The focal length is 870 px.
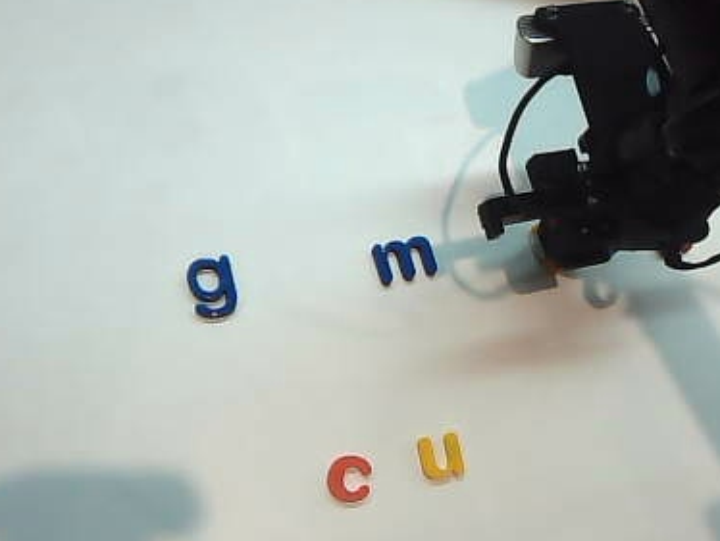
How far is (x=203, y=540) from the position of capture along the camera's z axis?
1.392 ft

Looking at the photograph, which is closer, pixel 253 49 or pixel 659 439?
pixel 659 439

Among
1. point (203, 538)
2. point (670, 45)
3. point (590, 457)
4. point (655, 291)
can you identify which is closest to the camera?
point (670, 45)

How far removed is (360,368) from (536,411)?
101 mm

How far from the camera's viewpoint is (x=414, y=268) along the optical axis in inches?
19.29

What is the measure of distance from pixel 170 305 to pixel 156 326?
1.3 centimetres

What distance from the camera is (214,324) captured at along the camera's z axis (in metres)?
0.462

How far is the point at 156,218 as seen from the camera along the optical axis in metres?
0.478

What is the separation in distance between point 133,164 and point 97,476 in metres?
0.165

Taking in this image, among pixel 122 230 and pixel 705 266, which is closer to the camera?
pixel 122 230

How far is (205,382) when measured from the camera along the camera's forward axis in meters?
0.451

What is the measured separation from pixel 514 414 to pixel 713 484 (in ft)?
0.409

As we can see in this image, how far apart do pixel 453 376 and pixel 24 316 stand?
218 mm

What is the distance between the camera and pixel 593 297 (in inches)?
19.89

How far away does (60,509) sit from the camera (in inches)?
16.53

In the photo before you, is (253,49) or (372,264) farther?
(253,49)

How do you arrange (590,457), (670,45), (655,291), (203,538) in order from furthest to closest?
(655,291) → (590,457) → (203,538) → (670,45)

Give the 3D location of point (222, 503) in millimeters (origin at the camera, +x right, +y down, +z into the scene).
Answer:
(-67, 115, 432)

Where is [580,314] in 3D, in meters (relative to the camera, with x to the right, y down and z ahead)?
(0.128, 0.025, 0.500)

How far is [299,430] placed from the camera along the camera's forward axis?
0.450 m

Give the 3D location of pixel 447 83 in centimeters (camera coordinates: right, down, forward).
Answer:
(5.3, -11.3, 53.8)

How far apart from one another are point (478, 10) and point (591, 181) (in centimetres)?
19.4

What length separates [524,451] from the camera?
0.465 metres
